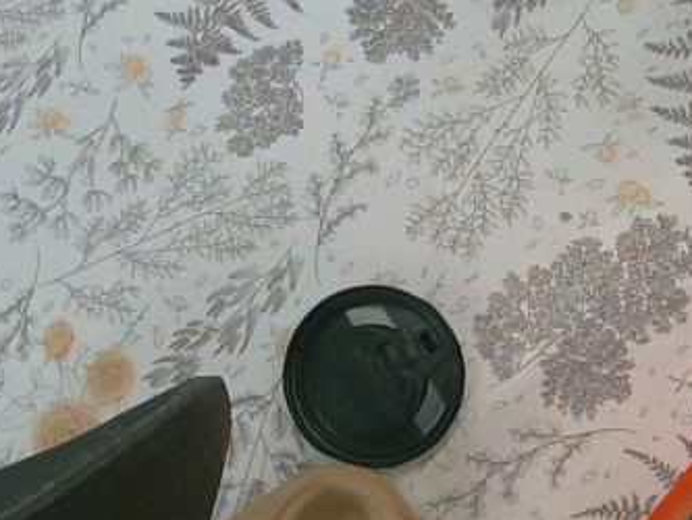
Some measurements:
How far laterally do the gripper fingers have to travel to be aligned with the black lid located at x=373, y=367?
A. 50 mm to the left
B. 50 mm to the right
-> A
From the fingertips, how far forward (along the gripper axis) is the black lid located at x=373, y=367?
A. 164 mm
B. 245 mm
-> A
